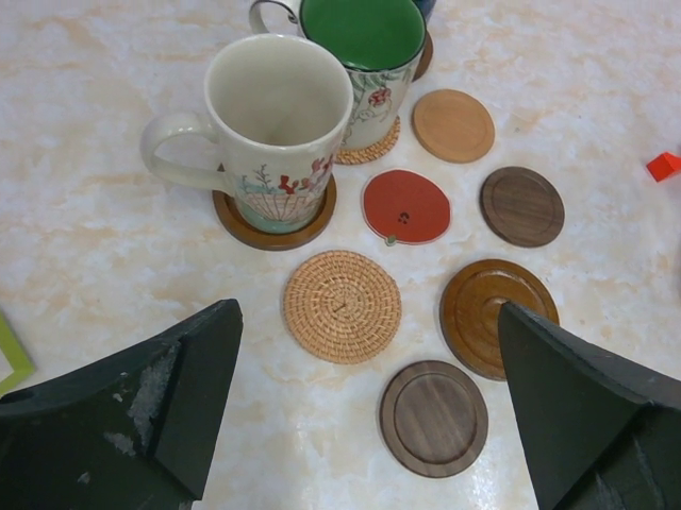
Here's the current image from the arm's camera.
How far across, left or right, is the green cup at x=363, y=32 from the jaws in metres? 0.003 left
